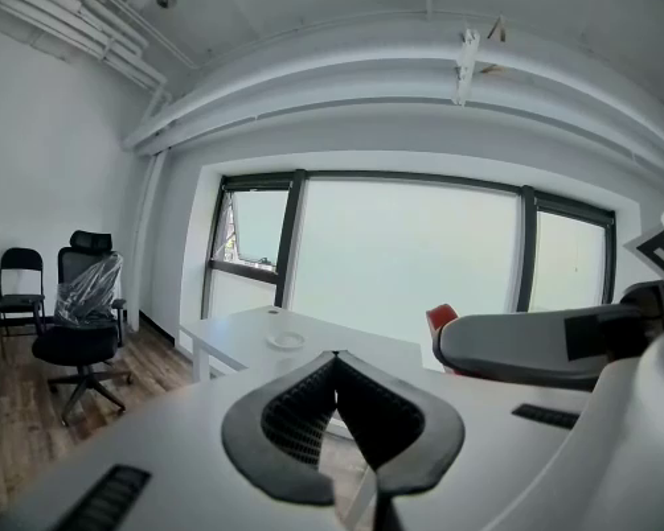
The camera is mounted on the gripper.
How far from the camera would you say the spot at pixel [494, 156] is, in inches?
Around 31.2 inches
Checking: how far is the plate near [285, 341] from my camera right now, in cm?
Around 73.0 centimeters
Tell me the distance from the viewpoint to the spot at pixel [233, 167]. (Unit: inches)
Around 60.0 inches
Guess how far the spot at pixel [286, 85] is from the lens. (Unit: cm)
Around 84.6 centimeters
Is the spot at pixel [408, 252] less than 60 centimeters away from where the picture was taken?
No
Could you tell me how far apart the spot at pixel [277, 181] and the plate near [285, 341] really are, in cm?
Around 133.9 centimeters
